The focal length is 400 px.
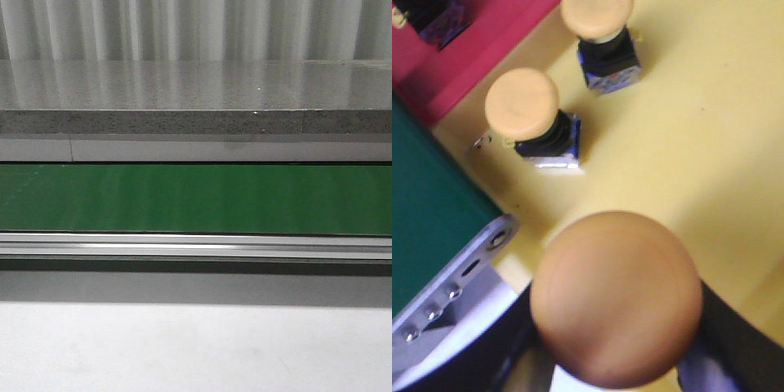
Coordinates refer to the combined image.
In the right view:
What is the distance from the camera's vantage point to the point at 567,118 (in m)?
0.243

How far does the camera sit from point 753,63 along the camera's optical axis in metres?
0.263

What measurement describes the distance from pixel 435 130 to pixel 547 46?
94 mm

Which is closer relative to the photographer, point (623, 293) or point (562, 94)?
point (623, 293)

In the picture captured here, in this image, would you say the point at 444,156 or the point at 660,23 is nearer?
the point at 444,156

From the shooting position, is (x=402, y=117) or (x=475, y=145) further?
(x=475, y=145)

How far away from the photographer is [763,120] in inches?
10.00

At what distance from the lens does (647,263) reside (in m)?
0.082

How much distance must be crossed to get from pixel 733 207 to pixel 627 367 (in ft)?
0.630

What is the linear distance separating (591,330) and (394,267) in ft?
0.532

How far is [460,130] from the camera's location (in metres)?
0.273

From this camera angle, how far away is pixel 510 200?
275 millimetres

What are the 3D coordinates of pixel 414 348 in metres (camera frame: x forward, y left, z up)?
(0.240, 0.099, -0.087)

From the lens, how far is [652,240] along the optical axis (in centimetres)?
8.5

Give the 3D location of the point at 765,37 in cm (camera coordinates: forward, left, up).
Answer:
(26.4, -11.9, 10.6)

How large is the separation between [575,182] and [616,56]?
0.276 feet

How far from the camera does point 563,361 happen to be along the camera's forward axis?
0.230ft
